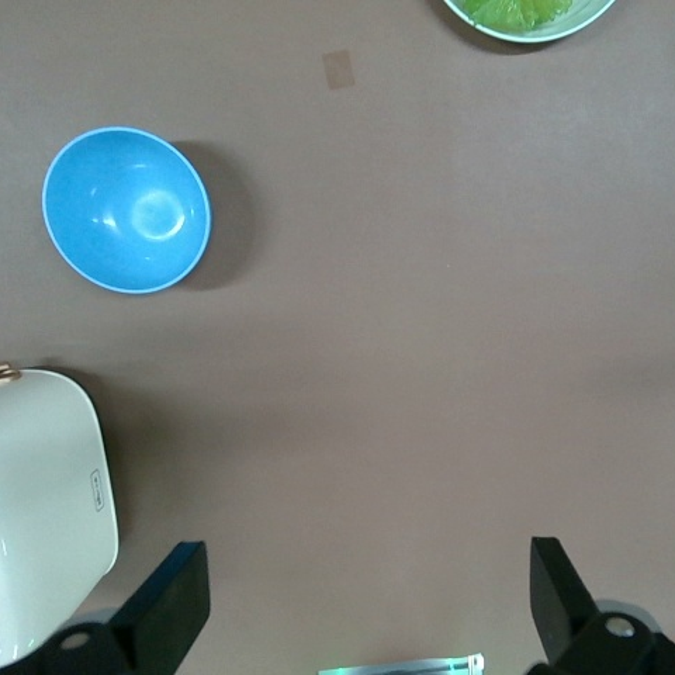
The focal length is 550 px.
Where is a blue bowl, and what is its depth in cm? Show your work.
Location: (125, 200)
Opposite edges: (71, 265), (181, 155)
Span in pixels = sqrt((181 - 71)**2 + (265 - 155)**2) = 156 px
Actual span ~ 13.4 cm
Depth = focal length * actual span / span in pixels = 550 * 13.4 / 156 = 47.2 cm
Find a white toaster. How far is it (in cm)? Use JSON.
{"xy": [31, 488], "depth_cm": 43.7}
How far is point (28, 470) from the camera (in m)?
0.436
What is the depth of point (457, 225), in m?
0.518
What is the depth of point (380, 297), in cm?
53.0
